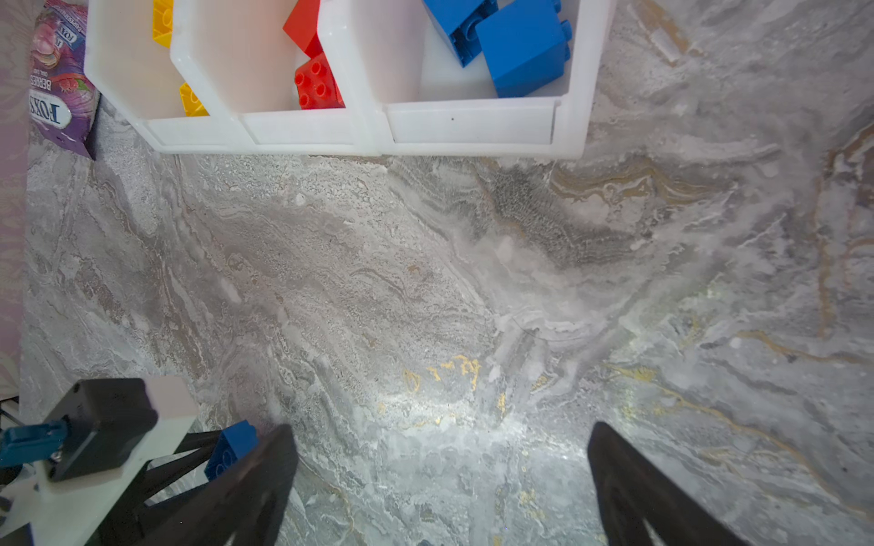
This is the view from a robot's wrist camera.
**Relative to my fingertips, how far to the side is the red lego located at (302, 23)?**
left by 102 millimeters

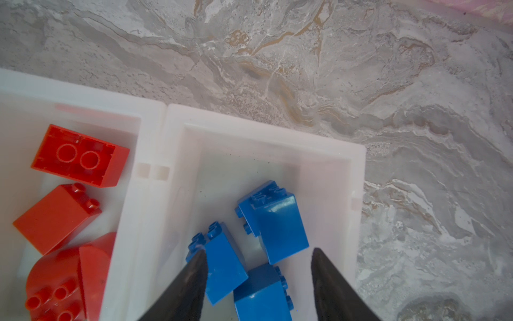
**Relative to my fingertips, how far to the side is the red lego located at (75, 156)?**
left by 135 millimeters

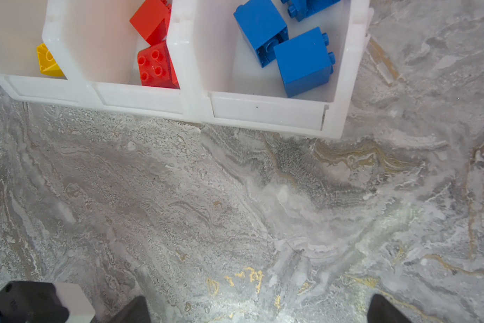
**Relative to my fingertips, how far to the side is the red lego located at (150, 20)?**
left by 107 millimeters

